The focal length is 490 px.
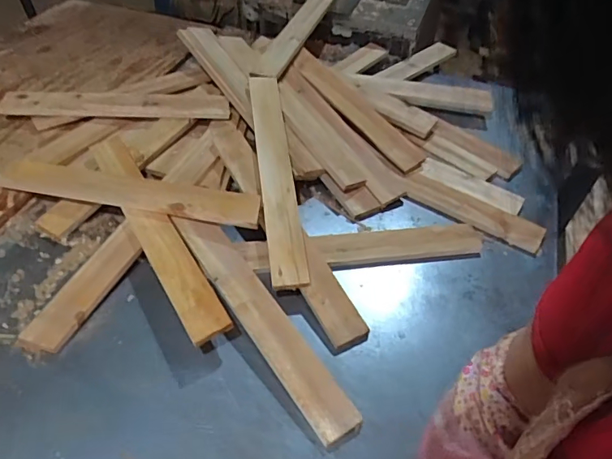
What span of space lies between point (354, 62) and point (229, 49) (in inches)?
11.24

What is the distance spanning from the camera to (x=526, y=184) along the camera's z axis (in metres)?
0.936

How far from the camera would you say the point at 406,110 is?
1.057m

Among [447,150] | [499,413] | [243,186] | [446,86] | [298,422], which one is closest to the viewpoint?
[499,413]

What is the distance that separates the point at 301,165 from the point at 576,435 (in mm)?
700

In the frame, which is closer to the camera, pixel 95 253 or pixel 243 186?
pixel 95 253

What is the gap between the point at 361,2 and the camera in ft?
3.869

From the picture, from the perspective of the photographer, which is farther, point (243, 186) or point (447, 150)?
point (447, 150)

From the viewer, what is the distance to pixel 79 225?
0.836 metres

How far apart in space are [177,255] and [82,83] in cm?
62.6

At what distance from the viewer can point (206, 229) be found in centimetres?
80.0

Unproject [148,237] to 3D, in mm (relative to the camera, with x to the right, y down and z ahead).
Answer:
(-254, 12, 787)

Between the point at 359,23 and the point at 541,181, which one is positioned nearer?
the point at 541,181

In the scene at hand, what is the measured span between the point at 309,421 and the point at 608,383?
0.439m

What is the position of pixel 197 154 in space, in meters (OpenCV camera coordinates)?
(-0.204, -0.142, 0.917)

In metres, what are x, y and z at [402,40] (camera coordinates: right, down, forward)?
(0.239, -0.468, 1.200)

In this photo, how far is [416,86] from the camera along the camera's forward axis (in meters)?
1.123

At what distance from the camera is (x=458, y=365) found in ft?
2.363

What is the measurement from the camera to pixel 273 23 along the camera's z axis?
1349mm

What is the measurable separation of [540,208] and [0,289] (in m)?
0.923

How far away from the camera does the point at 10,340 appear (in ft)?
2.276

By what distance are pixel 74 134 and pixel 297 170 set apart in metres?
0.469

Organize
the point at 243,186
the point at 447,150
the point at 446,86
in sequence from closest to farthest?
the point at 243,186 < the point at 447,150 < the point at 446,86
